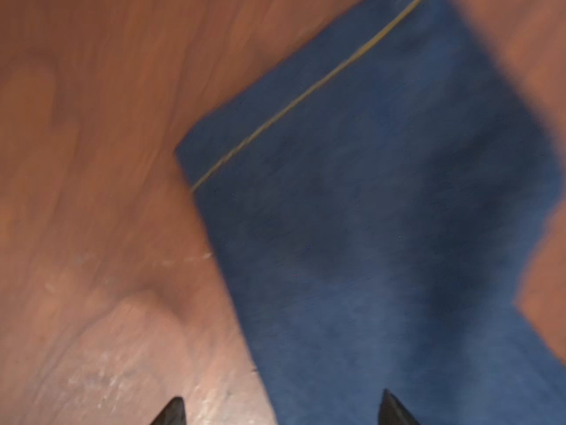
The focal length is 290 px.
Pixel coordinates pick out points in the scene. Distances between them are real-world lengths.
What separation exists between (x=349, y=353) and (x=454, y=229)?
2.78 inches

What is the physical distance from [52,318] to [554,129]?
0.23 m

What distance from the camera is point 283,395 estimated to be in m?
0.13

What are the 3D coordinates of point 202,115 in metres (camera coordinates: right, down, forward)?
(-0.029, -0.032, 0.110)

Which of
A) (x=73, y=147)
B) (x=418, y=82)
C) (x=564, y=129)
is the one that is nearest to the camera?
(x=73, y=147)

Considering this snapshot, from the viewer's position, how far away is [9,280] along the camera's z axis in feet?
0.34

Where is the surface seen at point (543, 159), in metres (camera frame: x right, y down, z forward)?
(0.121, -0.023, 0.138)

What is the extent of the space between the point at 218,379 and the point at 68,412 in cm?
5.8

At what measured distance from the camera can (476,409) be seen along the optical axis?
14.8 centimetres

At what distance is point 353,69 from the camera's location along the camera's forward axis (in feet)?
0.39

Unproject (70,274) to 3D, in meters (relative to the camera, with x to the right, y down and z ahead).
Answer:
(-0.077, 0.021, 0.106)

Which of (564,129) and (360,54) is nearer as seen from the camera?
(360,54)

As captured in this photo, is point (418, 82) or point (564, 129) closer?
point (418, 82)

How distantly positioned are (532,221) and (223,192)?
0.481 ft

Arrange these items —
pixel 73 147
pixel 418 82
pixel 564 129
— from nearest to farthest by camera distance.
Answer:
pixel 73 147 → pixel 418 82 → pixel 564 129

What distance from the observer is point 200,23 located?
0.11 m

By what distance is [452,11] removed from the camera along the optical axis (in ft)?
0.41

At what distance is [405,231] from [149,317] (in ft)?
0.37

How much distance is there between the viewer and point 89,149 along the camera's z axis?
0.341ft

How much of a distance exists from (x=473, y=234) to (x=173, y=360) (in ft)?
0.46

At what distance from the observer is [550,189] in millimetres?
142

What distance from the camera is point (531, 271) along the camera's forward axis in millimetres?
151
